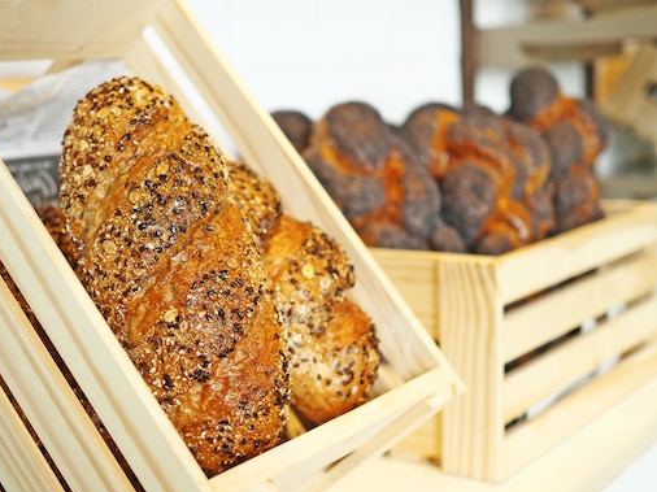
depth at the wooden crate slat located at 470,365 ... 113 centimeters
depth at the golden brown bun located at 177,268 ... 86 centimeters
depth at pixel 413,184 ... 125 centimeters
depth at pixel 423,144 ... 133 centimeters
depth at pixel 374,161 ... 125 centimeters
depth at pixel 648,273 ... 139 centimeters
